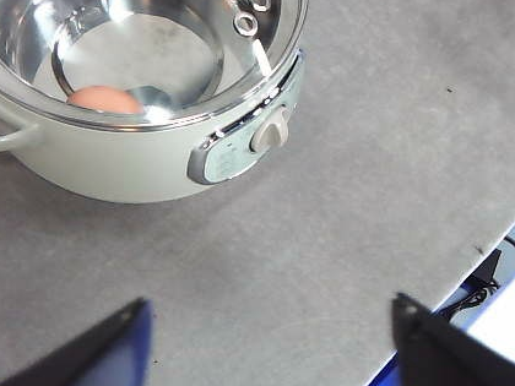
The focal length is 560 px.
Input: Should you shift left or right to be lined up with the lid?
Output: left
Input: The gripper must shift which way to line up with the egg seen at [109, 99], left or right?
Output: left
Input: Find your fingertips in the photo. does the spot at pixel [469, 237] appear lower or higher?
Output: higher
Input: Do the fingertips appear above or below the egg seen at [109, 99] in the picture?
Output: below
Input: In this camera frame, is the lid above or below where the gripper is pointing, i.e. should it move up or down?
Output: up
